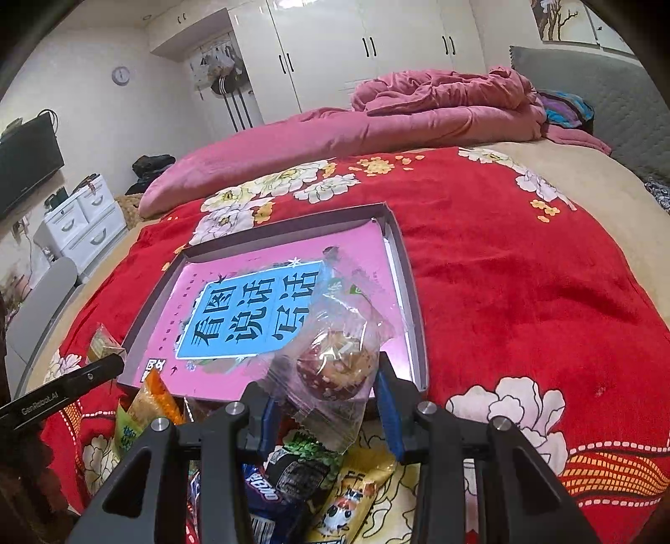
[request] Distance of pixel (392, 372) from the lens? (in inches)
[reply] The camera is 4 in from pixel (392, 372).
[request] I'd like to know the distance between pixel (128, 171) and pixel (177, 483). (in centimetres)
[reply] About 251 cm.
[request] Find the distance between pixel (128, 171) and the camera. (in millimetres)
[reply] 1507 mm from the camera.
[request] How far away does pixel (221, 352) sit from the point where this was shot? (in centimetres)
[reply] 22 cm from the camera.
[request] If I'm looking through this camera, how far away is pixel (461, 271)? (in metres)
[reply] Approximately 0.21 m.
